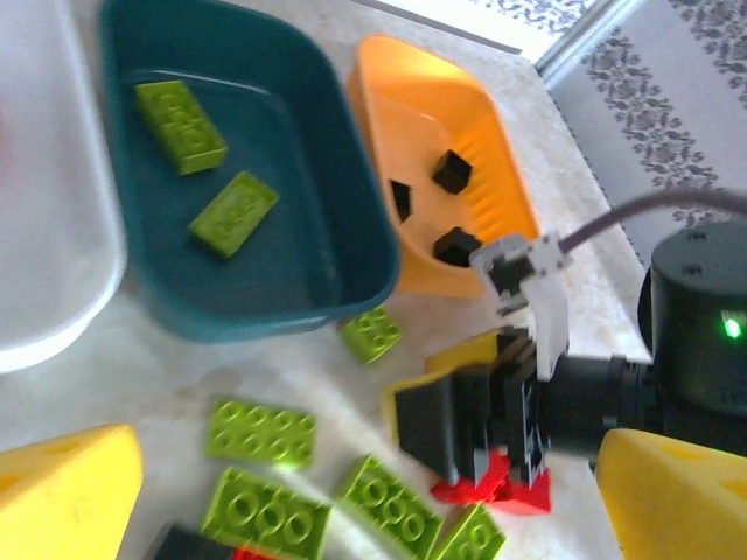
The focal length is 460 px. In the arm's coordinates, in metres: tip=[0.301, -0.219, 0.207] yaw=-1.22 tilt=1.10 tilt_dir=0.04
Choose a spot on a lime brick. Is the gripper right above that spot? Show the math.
Lime brick: at (180, 125)
Where the gripper would land: (174, 518)
Offset right in the image ≈ -0.055 m
Offset up in the image ≈ 0.235 m
Image right, in the arm's axes = (cos(yaw), sin(yaw)) = (cos(-1.22), sin(-1.22)) = (0.344, -0.939)
Image up, in the arm's axes = (-sin(yaw), cos(yaw)) = (0.939, 0.344)
Move = offset right × image right + offset up × image up = -0.055 × (0.344, -0.939) + 0.235 × (0.939, 0.344) = (0.202, 0.132) m
New position = tip + move = (0.301, -0.219) + (0.202, 0.132) = (0.503, -0.087) m
Distance to move = √(0.202² + 0.132²) = 0.241 m
Lined up (within 0.02 m)? 0.241 ≥ 0.02, so no
